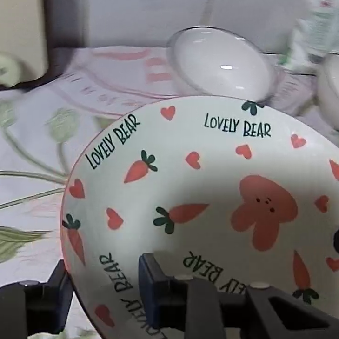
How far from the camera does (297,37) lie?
17.34 inches

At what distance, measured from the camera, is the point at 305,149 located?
22.9cm

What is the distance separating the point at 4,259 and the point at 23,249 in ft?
0.06

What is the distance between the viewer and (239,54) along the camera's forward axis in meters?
0.40

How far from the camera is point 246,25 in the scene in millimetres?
446

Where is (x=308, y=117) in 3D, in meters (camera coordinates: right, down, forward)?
(0.191, -0.070, 0.443)

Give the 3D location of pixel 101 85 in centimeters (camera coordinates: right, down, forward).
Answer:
(-7.5, -9.7, 38.4)

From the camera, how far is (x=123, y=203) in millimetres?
189

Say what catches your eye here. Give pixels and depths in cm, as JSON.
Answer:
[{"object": "plate", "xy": [232, 223], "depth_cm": 20.1}]

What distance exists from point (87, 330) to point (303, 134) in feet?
0.74

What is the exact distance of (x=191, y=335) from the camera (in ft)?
0.24

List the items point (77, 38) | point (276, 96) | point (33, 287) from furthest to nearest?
point (276, 96) > point (77, 38) > point (33, 287)

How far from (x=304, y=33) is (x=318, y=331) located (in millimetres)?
442

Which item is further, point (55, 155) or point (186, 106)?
point (55, 155)

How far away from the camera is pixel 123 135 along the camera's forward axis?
205 millimetres

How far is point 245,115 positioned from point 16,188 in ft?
0.70

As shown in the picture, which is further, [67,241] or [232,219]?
[232,219]

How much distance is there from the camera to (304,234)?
20.2 centimetres
